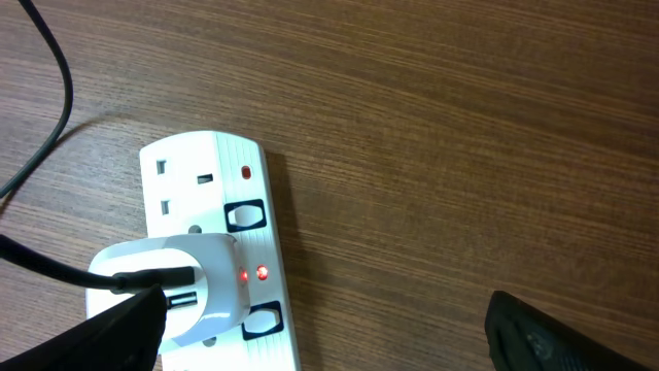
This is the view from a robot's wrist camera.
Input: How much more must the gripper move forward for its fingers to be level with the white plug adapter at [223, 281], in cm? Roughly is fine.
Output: 4 centimetres
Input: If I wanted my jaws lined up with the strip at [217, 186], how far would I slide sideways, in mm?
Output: Left: 58 millimetres
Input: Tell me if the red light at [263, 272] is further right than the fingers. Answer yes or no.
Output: No
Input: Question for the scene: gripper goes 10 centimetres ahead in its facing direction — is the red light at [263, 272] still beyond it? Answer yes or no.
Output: No
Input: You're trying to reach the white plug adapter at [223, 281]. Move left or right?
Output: Left
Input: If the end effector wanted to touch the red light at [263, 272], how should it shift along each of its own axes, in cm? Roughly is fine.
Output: Left: 3 centimetres, then down: 4 centimetres, then forward: 7 centimetres
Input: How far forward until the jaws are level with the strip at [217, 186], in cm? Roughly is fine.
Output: 9 centimetres
